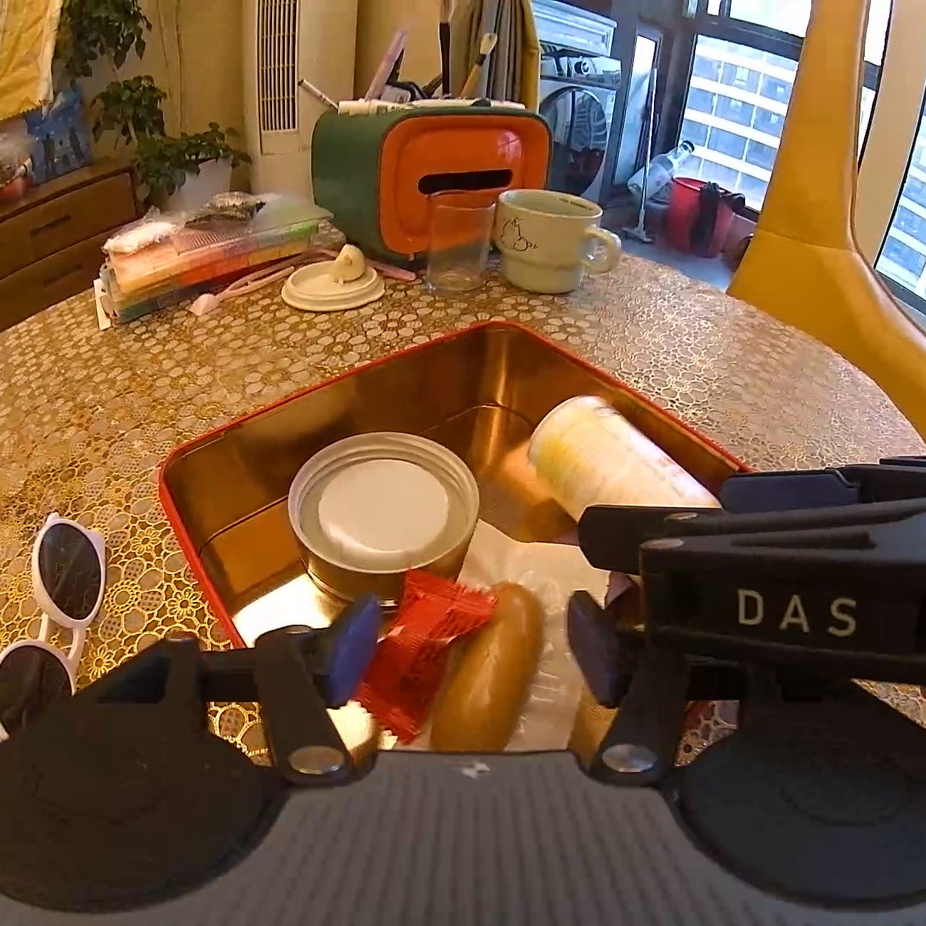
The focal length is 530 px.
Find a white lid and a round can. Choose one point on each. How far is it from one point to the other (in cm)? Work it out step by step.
White lid: at (382, 509), depth ≈ 21.1 cm
Round can: at (588, 454), depth ≈ 20.4 cm
Gap across the image ≈ 8.4 cm
Depth gap = 21.1 − 20.4 = 0.7 cm
Distance = √(gap across the image² + depth gap²) = √(8.4² + 0.7²) = 8.4 cm
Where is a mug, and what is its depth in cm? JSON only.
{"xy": [548, 233], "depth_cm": 38.7}
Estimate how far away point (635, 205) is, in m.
2.258
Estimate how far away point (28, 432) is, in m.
0.268
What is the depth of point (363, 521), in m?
0.206
